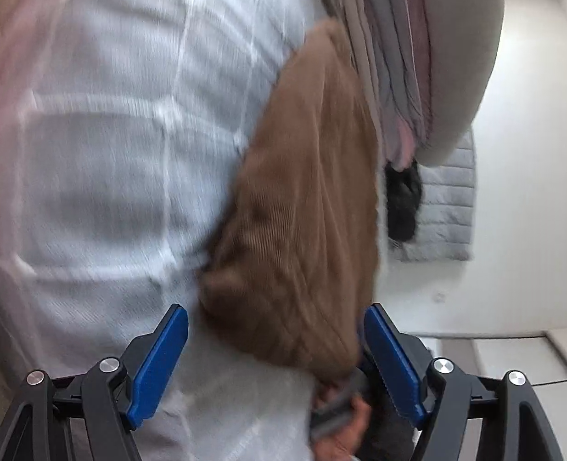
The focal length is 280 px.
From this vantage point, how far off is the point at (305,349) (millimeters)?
195 millimetres.
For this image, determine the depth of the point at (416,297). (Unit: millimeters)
2043 millimetres.
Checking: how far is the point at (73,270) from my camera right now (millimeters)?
98 millimetres.
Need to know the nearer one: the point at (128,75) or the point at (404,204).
The point at (128,75).
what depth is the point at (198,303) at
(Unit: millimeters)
153 millimetres.
